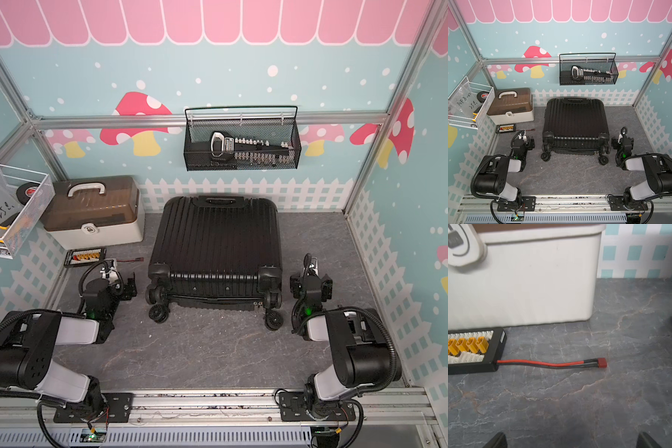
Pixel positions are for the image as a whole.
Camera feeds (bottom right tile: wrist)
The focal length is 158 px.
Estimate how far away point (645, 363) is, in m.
0.21
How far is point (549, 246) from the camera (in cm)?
17.9
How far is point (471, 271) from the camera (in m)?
0.20
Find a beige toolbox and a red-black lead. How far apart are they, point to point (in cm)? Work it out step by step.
Beige toolbox: pixel (513, 289), depth ≈ 21.6 cm
Red-black lead: pixel (552, 364), depth ≈ 20.9 cm
Gap across the image ≈ 11.0 cm
Depth gap = 21.6 − 20.9 = 0.7 cm
Distance = √(gap across the image² + depth gap²) = √(11.0² + 0.7²) = 11.0 cm
